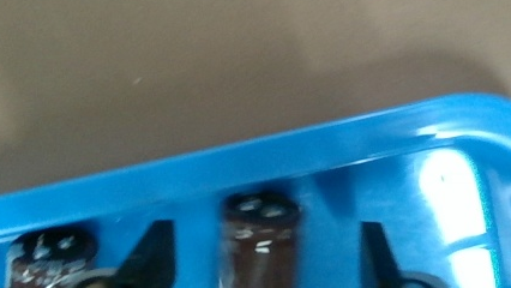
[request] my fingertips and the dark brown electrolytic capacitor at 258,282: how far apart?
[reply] Around 1.0 centimetres.
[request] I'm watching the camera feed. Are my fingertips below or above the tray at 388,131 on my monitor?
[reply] Below.
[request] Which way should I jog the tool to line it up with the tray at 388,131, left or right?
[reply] Right.
